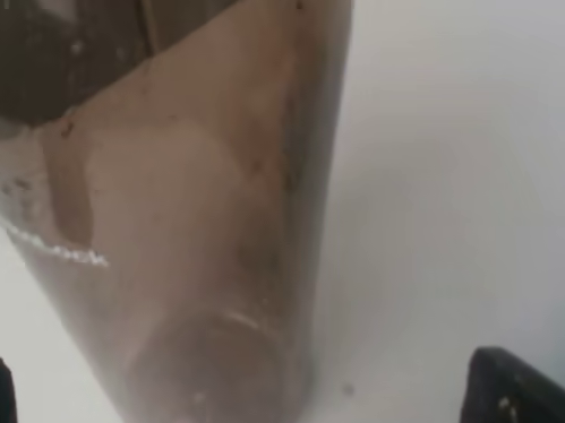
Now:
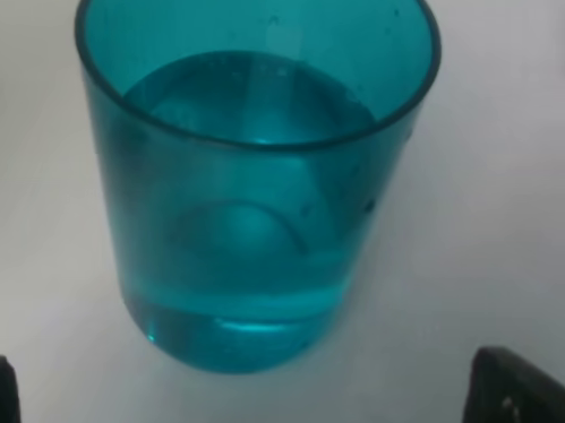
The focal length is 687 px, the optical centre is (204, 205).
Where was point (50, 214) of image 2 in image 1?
[493, 301]
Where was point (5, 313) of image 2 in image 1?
[451, 387]
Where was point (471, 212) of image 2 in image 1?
out of view
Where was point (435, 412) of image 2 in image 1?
out of view
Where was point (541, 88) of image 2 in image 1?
out of view
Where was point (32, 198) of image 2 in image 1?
[477, 280]
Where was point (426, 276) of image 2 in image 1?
out of view
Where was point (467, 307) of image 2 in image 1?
out of view
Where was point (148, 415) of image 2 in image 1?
out of view
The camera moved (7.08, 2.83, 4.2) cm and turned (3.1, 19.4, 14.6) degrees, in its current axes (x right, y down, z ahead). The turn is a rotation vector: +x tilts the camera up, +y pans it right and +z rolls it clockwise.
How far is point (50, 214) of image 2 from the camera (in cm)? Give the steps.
Same point in image 1: (493, 301)
Lens distortion: small
Without the rotation = (493, 301) rotated by (-3.1, -19.4, -14.6) degrees = (266, 287)
Parallax in x = 266 - 50 = 216 px
Pixels from centre = 266 - 204 = 62 px
Depth = (focal length * move right - pixels from centre * move ahead) / parallax = (687 * 7.08 - 62 * 4.2) / 216 = (4863.96 - 260.4) / 216 = 4603.56 / 216 = 21.3 cm
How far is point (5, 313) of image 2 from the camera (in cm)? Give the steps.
Same point in image 1: (451, 387)
Lens distortion: small
Without the rotation = (451, 387) rotated by (-3.1, -19.4, -14.6) degrees = (252, 377)
Parallax in x = 252 - 5 = 247 px
Pixels from centre = 252 - 204 = 48 px
Depth = (focal length * move right - pixels from centre * move ahead) / parallax = (687 * 7.08 - 48 * 4.2) / 247 = (4863.96 - 201.6) / 247 = 4662.36 / 247 = 18.9 cm
